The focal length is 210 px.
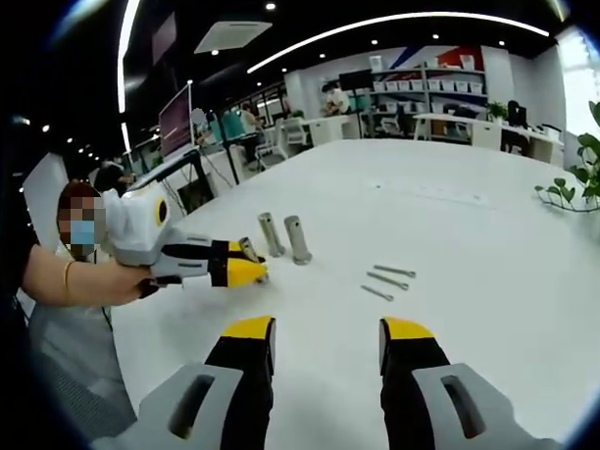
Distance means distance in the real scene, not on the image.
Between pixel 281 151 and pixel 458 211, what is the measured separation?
8.427 feet

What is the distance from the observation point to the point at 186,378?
50mm

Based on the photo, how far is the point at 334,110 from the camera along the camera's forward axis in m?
4.031

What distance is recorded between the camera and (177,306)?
0.252 m

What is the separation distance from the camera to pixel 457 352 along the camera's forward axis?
11.6cm

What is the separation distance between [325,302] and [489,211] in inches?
13.29

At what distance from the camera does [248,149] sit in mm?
3820

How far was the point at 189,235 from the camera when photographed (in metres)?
0.232

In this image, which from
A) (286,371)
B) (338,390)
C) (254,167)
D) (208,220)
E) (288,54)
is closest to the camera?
(338,390)

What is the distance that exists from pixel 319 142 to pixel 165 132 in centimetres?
306.2

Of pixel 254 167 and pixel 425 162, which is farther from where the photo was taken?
pixel 254 167

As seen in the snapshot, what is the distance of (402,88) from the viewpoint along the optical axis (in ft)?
12.637

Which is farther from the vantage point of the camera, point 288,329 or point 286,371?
point 288,329

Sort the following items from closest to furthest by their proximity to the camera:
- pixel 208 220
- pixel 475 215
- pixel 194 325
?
1. pixel 194 325
2. pixel 475 215
3. pixel 208 220

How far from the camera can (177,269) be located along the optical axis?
18.0 cm

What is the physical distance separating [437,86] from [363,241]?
5.272 m

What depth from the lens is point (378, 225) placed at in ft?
1.028

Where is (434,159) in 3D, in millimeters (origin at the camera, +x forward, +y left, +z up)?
(540, -426, 214)

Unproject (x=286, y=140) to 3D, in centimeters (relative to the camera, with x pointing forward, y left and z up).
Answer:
(396.9, 28.8, 170.4)

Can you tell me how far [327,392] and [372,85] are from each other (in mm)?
4229

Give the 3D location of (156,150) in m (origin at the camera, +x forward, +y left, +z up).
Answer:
(4.210, 3.783, 1.924)

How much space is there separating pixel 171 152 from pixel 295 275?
779 millimetres

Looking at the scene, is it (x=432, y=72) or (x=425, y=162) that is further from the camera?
(x=432, y=72)
